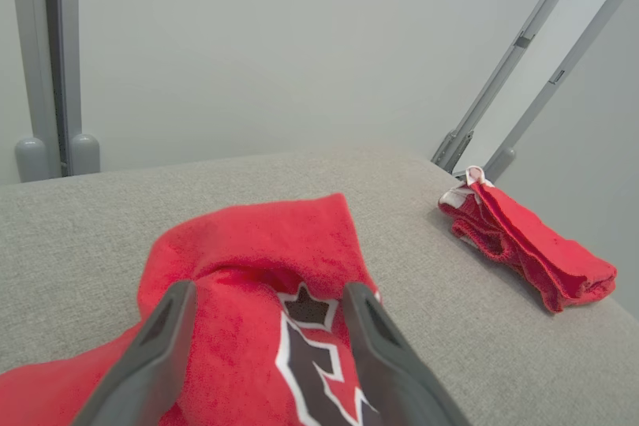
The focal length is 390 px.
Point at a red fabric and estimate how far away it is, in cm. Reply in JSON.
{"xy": [560, 267], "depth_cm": 32.7}
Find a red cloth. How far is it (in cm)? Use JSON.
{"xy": [262, 253], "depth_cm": 11.0}
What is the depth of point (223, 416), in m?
0.097
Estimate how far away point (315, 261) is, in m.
0.111
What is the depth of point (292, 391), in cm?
9.6
